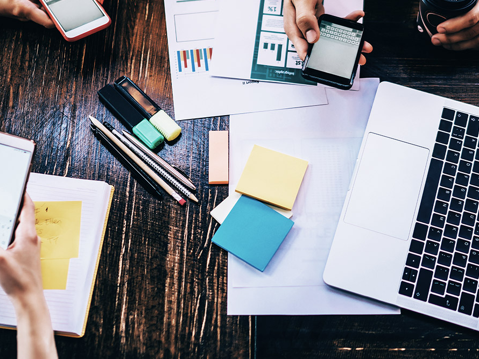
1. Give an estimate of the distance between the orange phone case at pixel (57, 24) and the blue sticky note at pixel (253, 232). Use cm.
39.6 cm
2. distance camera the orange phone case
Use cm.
72.6 cm
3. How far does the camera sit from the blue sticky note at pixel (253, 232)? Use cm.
65.3 cm
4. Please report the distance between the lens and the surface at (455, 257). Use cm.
64.2 cm
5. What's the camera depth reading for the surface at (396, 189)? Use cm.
66.7 cm
